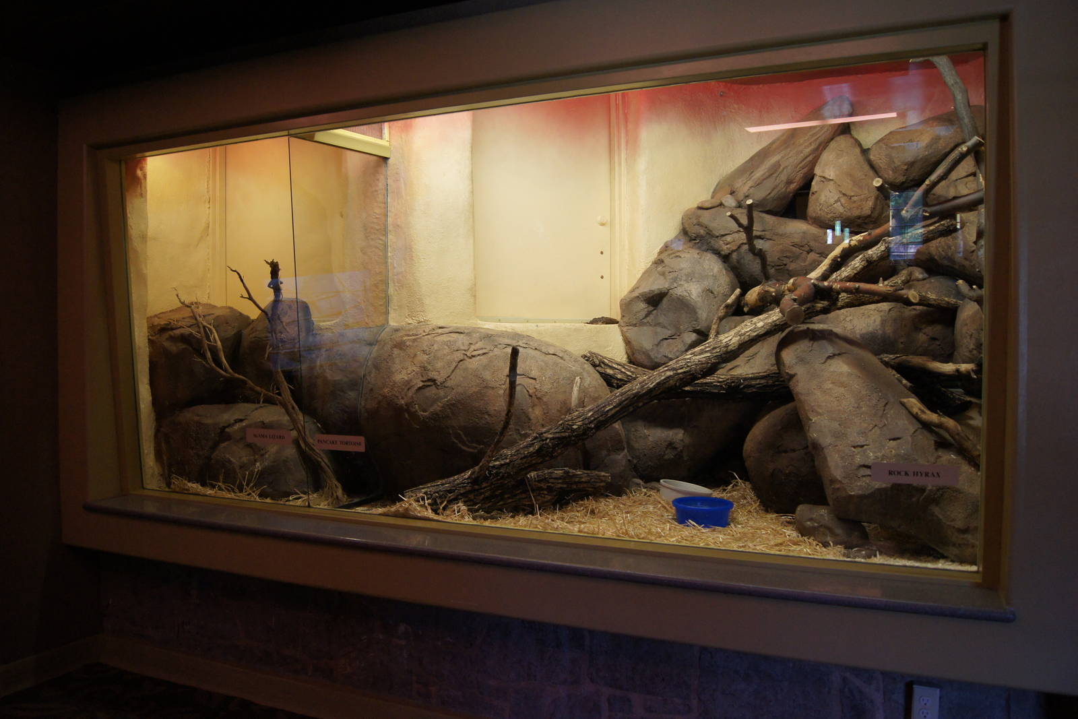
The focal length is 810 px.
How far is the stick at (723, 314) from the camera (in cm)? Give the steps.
Opposite edges: (741, 289), (708, 338)
True span ≈ 22.8 cm
Span in the image = √((741 − 708)² + (338 − 289)²) = 59 px
Depth = focal length × true span / span in the image = 810 × 22.8 / 59 = 313.0 cm
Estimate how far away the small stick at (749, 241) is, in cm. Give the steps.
Opposite edges: (747, 199), (766, 281)
True span ≈ 33.1 cm
Span in the image = √((766 − 747)² + (281 − 199)²) = 84 px
Depth = focal length × true span / span in the image = 810 × 33.1 / 84 = 319.2 cm
